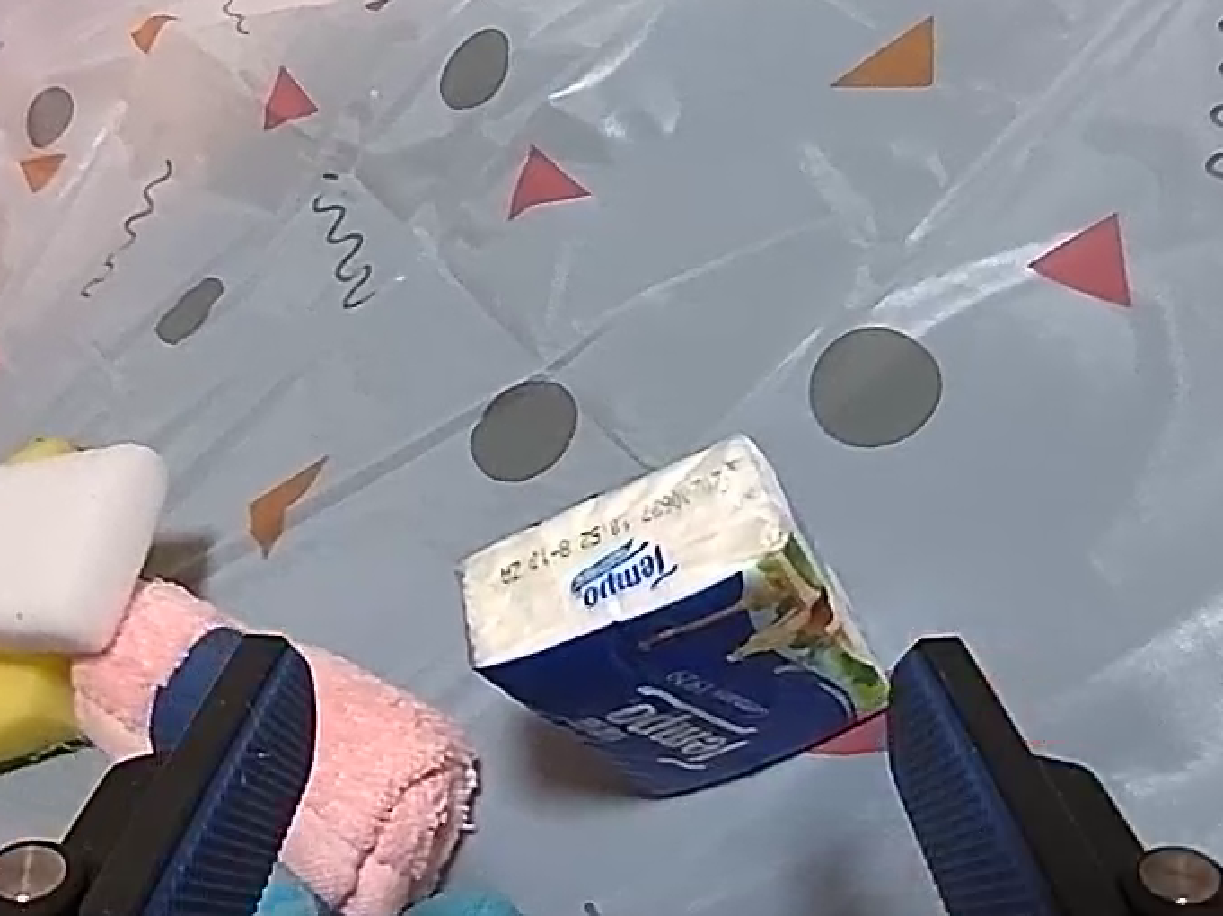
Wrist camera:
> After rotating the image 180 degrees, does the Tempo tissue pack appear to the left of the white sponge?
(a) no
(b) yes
(b)
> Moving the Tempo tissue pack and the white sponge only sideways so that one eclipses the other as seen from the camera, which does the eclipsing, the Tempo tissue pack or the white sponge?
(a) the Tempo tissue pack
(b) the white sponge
(a)
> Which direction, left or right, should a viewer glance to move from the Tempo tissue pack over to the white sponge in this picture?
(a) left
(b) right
(a)
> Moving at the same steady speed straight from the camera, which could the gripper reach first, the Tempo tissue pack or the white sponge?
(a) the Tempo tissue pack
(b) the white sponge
(a)
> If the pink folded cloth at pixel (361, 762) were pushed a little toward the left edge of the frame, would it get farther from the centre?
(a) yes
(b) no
(a)
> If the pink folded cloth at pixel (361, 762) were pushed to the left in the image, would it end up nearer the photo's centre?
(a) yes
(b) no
(b)
